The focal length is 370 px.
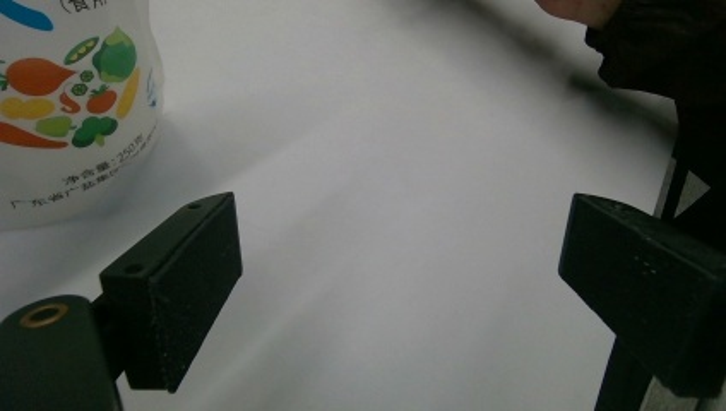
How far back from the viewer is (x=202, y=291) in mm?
80

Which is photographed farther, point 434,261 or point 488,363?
point 434,261

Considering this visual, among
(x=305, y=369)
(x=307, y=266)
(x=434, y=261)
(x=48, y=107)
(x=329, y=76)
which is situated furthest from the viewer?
(x=329, y=76)

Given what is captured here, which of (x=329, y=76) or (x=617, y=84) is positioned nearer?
(x=329, y=76)

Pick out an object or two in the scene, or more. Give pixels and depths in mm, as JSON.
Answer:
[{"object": "pouch", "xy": [69, 103], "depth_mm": 123}]

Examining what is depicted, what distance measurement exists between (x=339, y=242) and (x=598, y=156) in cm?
23.0

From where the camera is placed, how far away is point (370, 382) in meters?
0.166

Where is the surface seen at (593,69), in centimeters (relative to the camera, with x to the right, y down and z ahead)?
(22.4, -13.3, 36.0)

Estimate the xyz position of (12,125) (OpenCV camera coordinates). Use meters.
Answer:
(-0.111, -0.025, 0.117)

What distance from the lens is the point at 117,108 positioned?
5.49 inches

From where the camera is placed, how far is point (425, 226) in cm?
21.5

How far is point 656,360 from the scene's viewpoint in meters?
0.069

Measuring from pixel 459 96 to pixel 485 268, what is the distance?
13.7cm

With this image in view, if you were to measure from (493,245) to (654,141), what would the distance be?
0.223 meters

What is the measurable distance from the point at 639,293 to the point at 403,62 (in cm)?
24.7

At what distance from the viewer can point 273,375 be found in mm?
156

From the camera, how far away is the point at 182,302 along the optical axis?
0.236 feet

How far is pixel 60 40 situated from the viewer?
0.357 ft
